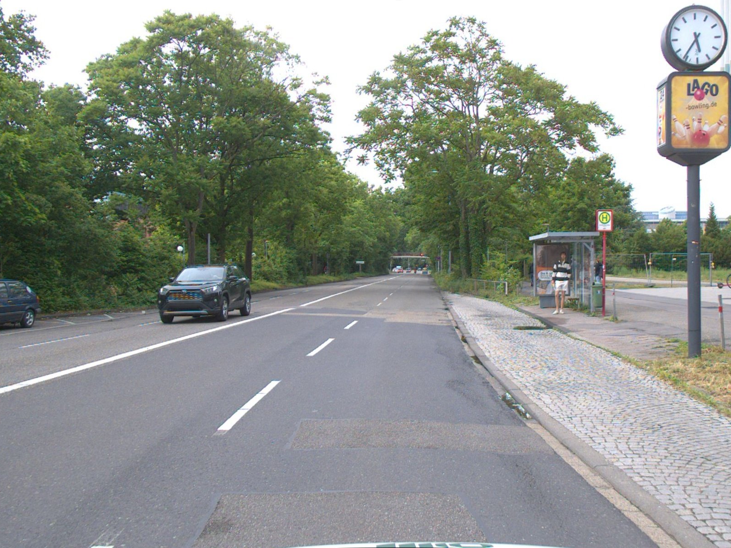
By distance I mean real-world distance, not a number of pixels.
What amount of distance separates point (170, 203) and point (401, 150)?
20182 millimetres

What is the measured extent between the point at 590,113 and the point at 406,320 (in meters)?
23.8

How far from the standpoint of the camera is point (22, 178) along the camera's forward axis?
2523 cm

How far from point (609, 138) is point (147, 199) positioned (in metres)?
27.5

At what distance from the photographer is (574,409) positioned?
27.2 feet

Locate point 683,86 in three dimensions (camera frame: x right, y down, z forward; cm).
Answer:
(474, -268, 1081)

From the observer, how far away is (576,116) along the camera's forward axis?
41.0 m

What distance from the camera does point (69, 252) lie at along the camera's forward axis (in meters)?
27.8

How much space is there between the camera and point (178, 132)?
4024 centimetres

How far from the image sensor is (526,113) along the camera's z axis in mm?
43761

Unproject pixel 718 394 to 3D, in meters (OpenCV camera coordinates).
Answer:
(4.09, 1.33, 8.38)

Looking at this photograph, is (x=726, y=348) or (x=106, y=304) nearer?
(x=726, y=348)

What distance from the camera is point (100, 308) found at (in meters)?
29.2

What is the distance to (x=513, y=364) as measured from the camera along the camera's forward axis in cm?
1222

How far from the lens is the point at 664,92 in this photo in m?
11.5

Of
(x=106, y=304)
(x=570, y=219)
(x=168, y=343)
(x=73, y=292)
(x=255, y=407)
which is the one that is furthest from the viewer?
(x=570, y=219)

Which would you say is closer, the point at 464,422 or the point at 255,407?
the point at 464,422

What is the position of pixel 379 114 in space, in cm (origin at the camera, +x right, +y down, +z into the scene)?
(87, -944, 4589)

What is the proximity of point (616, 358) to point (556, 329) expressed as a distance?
653 cm

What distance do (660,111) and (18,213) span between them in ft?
65.0

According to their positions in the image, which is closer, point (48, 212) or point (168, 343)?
point (168, 343)

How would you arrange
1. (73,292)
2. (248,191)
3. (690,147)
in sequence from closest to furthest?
(690,147), (73,292), (248,191)

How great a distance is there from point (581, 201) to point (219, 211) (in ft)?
89.1
